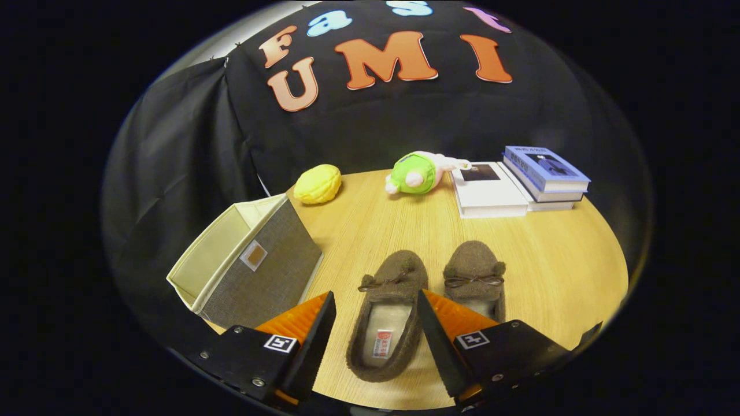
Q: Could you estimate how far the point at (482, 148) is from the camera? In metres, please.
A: About 0.613 m.
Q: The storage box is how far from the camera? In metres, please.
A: About 0.198 m.
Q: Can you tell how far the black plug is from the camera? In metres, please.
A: I can't tell, because I don't see any black plug.
